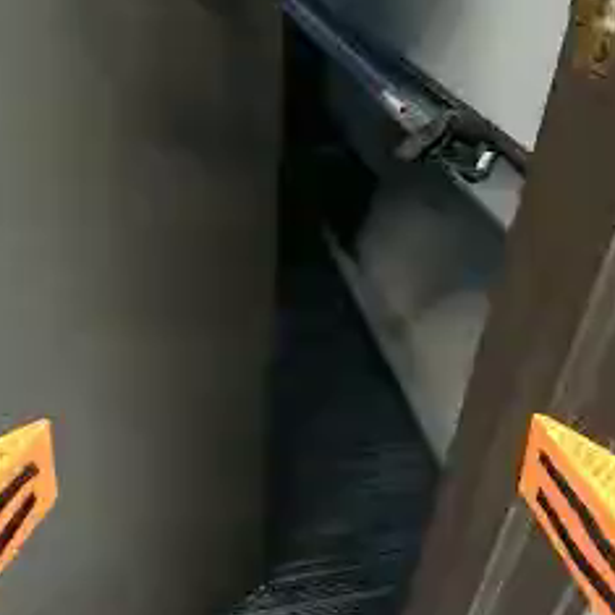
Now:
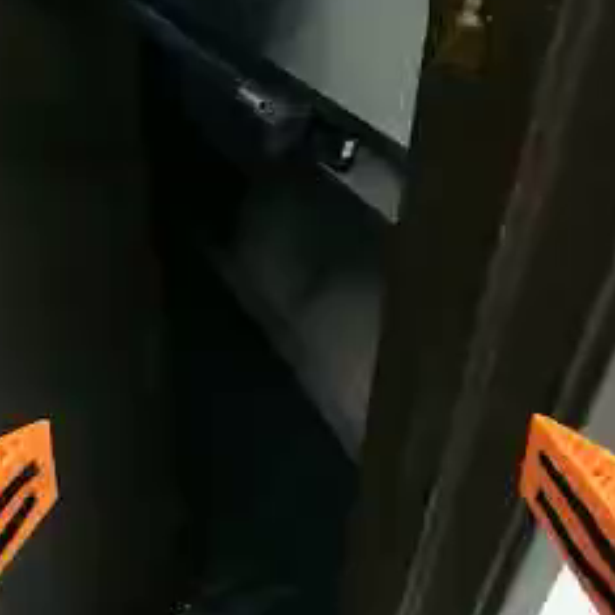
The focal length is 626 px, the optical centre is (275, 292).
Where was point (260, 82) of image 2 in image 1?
[403, 86]
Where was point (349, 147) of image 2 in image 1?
[485, 159]
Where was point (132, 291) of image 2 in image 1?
[249, 274]
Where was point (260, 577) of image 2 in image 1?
[337, 576]
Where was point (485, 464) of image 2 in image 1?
hidden
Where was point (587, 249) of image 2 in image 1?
out of view
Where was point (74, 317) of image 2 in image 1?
[193, 291]
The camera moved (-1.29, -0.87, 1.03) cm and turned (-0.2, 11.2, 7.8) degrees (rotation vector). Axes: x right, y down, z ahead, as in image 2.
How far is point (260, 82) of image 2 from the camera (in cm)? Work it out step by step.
Match in image 1: (403, 86)
Lens distortion: small
With the camera's turn undone = (403, 86) rotated by (0.2, -11.2, -7.8) degrees = (251, 80)
Parallax in x = 251 − 260 = -9 px, too small to triangulate
Depth ≈ 114.6 cm
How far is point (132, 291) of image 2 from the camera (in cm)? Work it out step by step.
Match in image 1: (249, 274)
Lens distortion: small
With the camera's turn undone = (249, 274) rotated by (0.2, -11.2, -7.8) degrees = (122, 284)
Parallax in x = 122 − 132 = -10 px
Pixels from centre = 122 − 275 = -153 px
Depth = (focal length × move right − pixels from centre × move ahead) ÷ parallax = (626 × (-1.29) − (-153) × 1.03) ÷ (-10) = (-807.54 − (-157.59)) ÷ (-10) = -649.95 ÷ (-10) = 65.0 cm
